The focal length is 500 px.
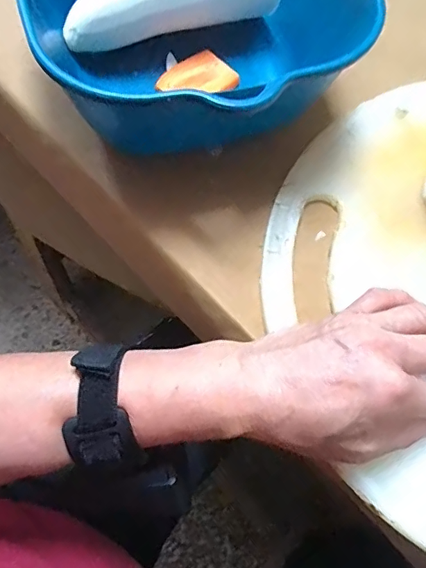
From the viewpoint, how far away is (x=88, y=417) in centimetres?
24.8

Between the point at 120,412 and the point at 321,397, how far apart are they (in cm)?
10.1

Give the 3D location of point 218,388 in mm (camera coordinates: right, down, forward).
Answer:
(2, 55, 253)

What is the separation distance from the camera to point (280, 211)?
34.1 centimetres

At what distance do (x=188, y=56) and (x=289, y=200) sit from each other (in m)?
0.142

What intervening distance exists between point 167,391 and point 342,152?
21.8 cm

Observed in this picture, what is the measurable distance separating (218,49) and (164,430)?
297mm

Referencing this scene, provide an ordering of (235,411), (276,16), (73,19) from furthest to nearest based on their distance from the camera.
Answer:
(276,16) → (73,19) → (235,411)

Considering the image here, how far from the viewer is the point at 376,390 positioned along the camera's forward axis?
0.235 metres

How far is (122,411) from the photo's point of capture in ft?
0.823

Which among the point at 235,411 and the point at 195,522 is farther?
the point at 195,522

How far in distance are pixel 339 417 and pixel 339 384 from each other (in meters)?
0.016

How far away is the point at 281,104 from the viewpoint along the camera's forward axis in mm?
345

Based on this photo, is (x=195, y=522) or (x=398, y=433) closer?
(x=398, y=433)

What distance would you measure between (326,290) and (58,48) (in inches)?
10.06

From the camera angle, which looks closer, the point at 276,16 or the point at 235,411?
the point at 235,411

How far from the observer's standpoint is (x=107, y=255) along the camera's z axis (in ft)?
2.270

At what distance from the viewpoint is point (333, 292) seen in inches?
12.80

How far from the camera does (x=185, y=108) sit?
0.322m

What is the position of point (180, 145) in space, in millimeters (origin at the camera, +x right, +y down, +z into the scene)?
(-24, -93, 347)

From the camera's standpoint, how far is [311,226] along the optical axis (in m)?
0.345

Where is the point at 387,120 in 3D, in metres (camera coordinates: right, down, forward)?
(0.124, -0.116, 0.381)

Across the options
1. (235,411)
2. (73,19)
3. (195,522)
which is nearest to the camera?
(235,411)
